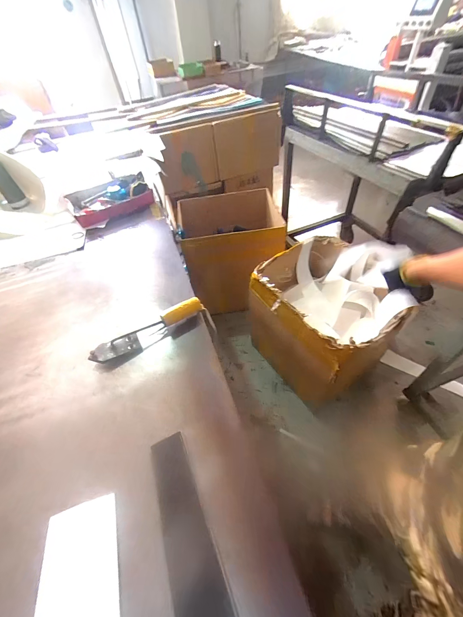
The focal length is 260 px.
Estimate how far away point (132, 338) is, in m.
0.60
